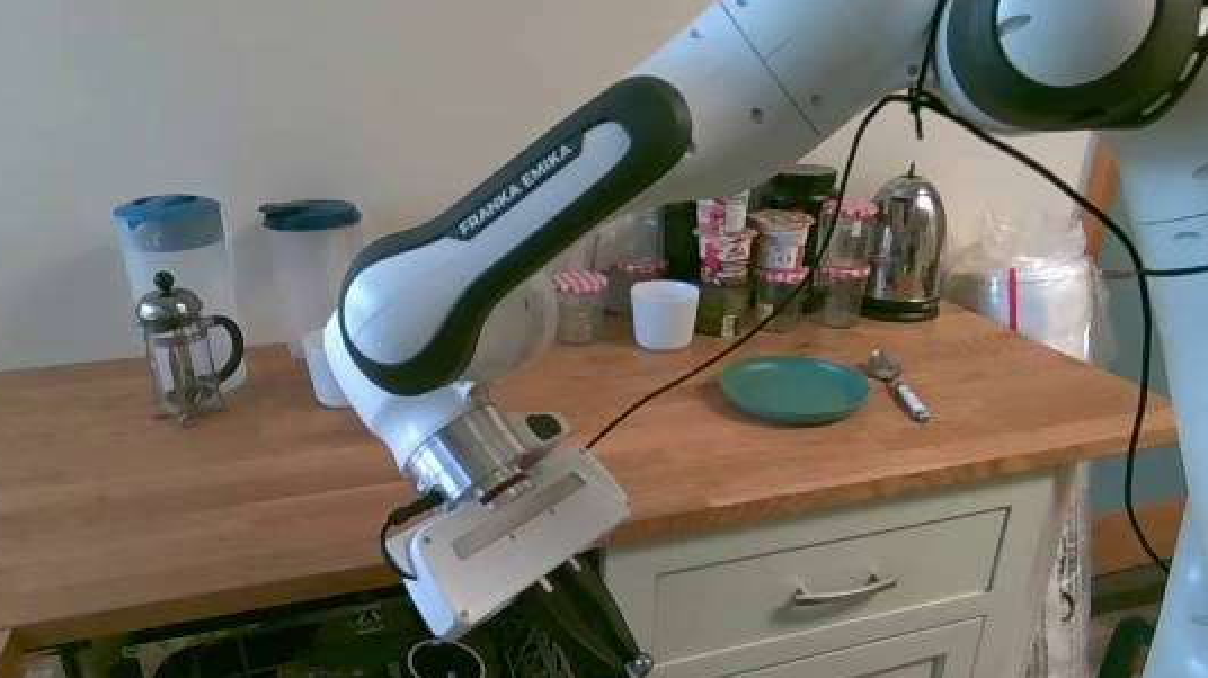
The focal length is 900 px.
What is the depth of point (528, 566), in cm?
63.7
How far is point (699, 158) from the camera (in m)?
0.526
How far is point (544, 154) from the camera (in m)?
0.524
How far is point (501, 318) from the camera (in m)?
0.595
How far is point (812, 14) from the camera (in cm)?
49.8
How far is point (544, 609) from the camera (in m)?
0.647
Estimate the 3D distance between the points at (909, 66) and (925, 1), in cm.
3.6
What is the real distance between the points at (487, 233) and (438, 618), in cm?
25.5
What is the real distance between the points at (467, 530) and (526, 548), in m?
0.045
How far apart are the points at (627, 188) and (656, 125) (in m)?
0.038
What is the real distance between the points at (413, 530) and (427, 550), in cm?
1.9
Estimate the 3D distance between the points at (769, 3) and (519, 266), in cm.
20.5
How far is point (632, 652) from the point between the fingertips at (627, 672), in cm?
1.6
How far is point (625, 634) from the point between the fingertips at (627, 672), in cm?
2.7
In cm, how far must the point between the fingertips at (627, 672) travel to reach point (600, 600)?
5.5
